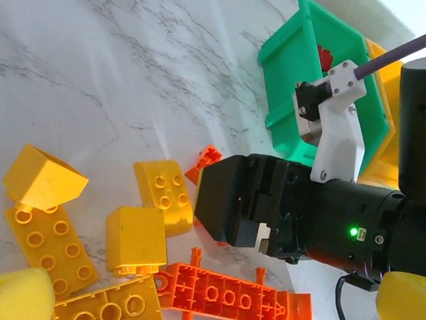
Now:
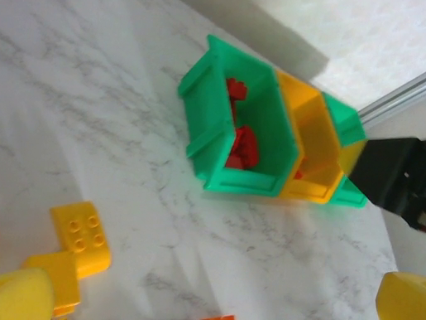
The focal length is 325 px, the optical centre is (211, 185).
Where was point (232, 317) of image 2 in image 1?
[308, 296]
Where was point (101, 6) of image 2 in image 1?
out of view
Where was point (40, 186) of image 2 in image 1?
[125, 139]
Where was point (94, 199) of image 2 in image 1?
[176, 159]
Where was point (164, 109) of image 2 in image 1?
[244, 74]
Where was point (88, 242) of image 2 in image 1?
[173, 200]
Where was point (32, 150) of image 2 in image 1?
[119, 102]
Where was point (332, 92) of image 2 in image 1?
hidden
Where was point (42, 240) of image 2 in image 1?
[126, 194]
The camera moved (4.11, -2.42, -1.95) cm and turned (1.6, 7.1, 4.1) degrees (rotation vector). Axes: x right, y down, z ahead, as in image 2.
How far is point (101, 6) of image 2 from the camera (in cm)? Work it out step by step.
Match in image 1: out of view, so can't triangulate
Depth by eye ≈ 40.1 cm
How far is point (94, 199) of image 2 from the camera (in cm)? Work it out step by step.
Match in image 1: (176, 159)
Lens distortion: small
Corrected for the turn = (176, 159) rotated by (-1.6, -7.1, -4.1) degrees = (133, 172)
Parallax in x = 133 - 94 = 39 px
Pixels from centre = 133 - 211 = -78 px
Depth = (focal length * move right - pixels from centre * move ahead) / parallax = (325 * 4.11 - (-78) * (-1.95)) / 39 = (1335.75 - 152.1) / 39 = 1183.65 / 39 = 30.4 cm
